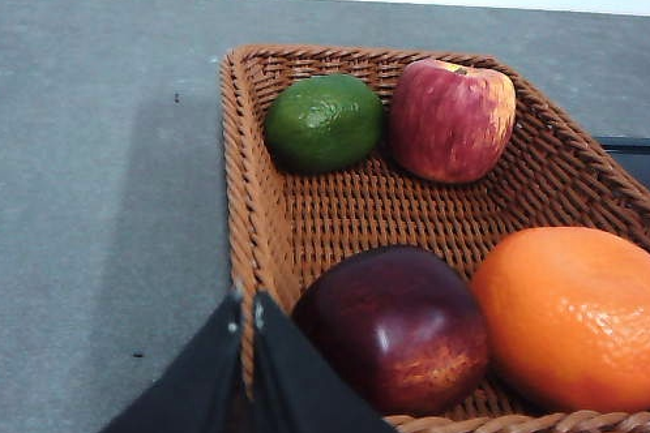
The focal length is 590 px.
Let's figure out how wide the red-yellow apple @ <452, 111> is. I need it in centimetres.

Approx. 6.8 centimetres

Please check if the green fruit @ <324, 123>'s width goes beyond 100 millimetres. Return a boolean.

False

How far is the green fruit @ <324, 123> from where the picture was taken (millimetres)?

Approx. 334 millimetres

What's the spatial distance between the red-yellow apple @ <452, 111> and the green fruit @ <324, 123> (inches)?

Approx. 2.8 inches

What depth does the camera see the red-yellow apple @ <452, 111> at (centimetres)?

Approx. 32.8 centimetres

